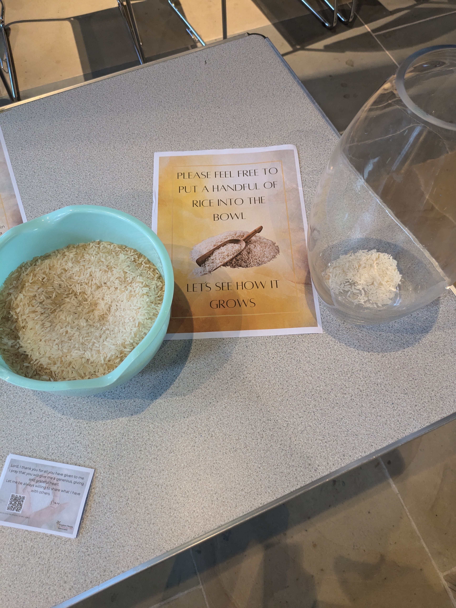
Q1. what is distance of the printed paper sign at (x=237, y=264) to the camera
A1. About 70.8cm.

Q2. Quick check: width of the printed paper sign at (x=237, y=264)?
A2. About 19.2cm.

